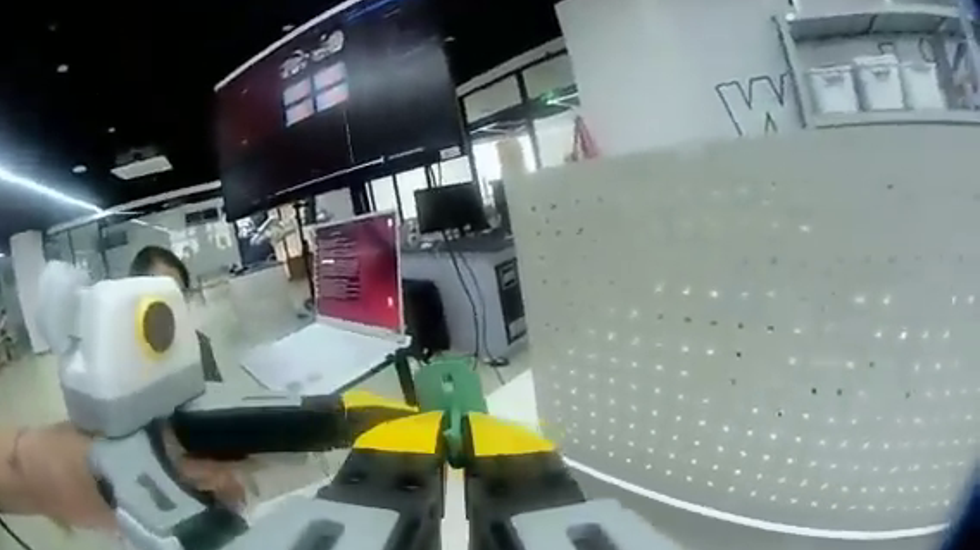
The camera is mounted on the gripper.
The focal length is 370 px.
How far from the monitor at pixel x=449, y=207 is the perforated plate at pixel x=756, y=309?
a: 9.4 feet
b: 42.0 feet
c: 19.8 feet
d: 88.7 feet
Answer:
a
Which is closer to where the photo was taken from, the perforated plate or the monitor at pixel x=449, y=207?
a: the monitor
b: the perforated plate
Answer:
b
In the real world, how wide is the monitor at pixel x=449, y=207?
a: 1.2 feet
b: 0.7 feet
Answer:
a
